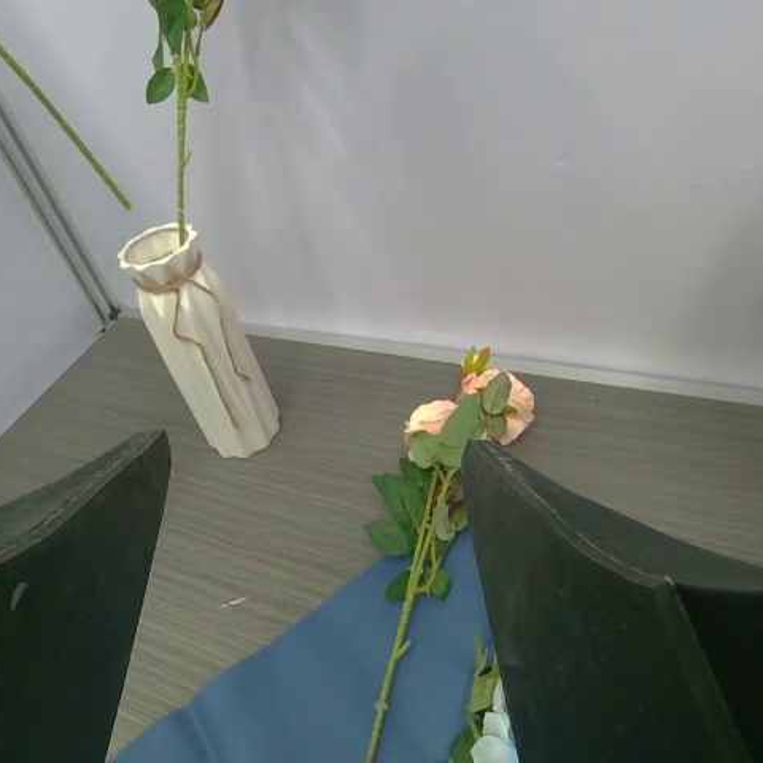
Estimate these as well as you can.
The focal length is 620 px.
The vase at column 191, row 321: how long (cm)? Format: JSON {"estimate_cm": 24.1}
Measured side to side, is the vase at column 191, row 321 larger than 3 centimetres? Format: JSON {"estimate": true}
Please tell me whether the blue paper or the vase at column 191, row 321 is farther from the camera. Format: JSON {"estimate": "vase"}
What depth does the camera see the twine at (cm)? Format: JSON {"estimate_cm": 51.7}
